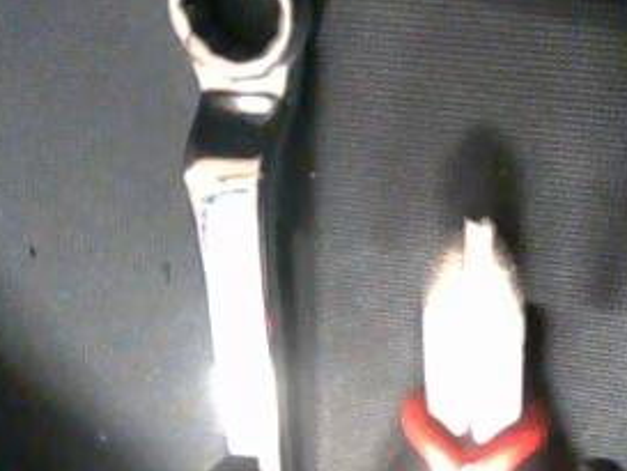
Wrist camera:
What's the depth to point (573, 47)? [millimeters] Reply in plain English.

From the viewpoint of this photo, point (573, 47) is 96mm away.

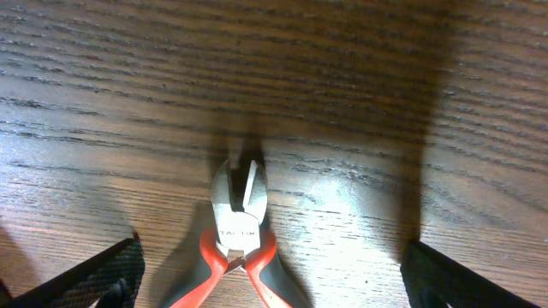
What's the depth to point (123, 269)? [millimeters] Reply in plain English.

From the viewpoint of this photo, point (123, 269) is 84mm away.

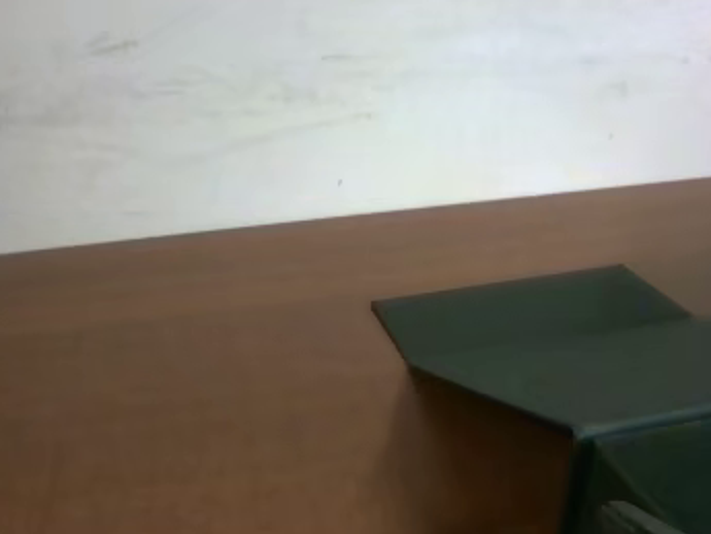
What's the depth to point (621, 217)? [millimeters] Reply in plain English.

From the viewpoint of this photo, point (621, 217) is 632mm away.

